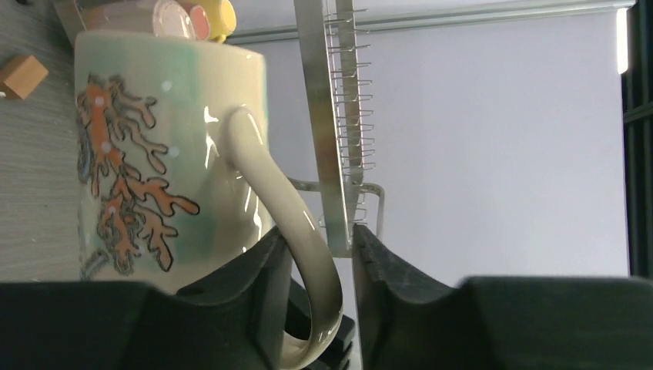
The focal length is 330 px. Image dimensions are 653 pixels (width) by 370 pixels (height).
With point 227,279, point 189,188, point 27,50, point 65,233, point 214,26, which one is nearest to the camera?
point 227,279

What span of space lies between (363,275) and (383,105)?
786mm

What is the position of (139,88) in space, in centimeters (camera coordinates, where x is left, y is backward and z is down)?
(7.0, -12.3, -3.7)

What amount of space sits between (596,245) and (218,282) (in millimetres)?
896

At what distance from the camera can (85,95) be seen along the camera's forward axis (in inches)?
5.06

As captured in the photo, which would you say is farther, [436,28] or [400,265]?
[436,28]

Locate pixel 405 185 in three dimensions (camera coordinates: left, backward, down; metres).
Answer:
(-0.191, -0.806, -0.004)

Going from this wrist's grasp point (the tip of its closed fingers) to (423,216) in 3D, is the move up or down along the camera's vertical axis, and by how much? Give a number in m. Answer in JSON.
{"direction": "down", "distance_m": 0.051}

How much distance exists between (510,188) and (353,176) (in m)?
0.374

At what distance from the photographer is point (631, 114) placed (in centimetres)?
145.7

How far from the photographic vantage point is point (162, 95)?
0.124m

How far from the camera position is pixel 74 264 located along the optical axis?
461 millimetres

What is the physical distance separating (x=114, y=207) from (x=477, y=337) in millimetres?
140

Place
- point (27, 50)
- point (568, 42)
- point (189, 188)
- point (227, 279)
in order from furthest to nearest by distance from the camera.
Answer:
point (568, 42) > point (27, 50) > point (189, 188) > point (227, 279)

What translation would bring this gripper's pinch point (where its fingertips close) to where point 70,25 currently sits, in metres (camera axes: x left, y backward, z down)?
(0.308, -0.249, -0.214)

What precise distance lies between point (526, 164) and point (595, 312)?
2.773 ft

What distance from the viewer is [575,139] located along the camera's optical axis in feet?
2.421

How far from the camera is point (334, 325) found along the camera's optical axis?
123mm

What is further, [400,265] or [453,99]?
[453,99]

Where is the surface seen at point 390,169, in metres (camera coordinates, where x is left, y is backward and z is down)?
(-0.158, -0.815, -0.042)

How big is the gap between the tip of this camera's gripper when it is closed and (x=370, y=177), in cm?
68.4

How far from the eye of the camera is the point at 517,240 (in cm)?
75.3

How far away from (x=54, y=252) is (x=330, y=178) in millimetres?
378

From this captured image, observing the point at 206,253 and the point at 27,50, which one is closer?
the point at 206,253

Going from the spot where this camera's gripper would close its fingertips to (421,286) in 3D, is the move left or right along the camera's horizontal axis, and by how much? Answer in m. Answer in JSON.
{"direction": "right", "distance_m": 0.024}

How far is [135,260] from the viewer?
130mm

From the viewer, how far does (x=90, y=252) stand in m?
0.135
